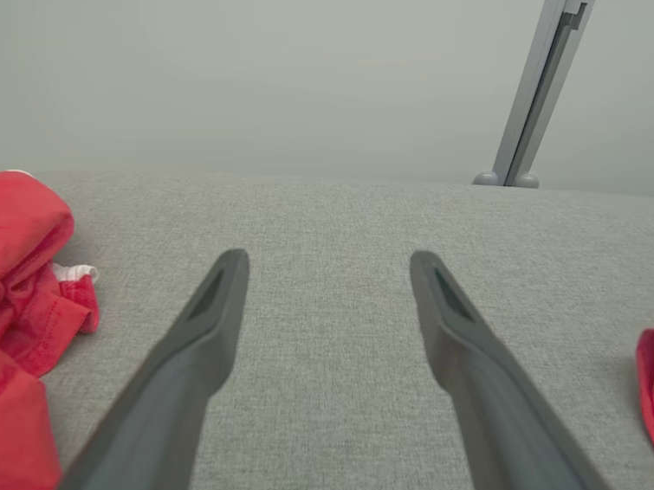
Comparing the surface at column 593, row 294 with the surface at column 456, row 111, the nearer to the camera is the surface at column 593, row 294.
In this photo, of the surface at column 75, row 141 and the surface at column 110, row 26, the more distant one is the surface at column 75, row 141.
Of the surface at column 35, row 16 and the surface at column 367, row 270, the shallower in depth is the surface at column 367, row 270.
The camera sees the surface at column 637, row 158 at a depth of 67.5 centimetres.
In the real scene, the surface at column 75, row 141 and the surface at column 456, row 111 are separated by 61.9 centimetres, point to point.
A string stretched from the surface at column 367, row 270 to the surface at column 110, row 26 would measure 56.4 centimetres.
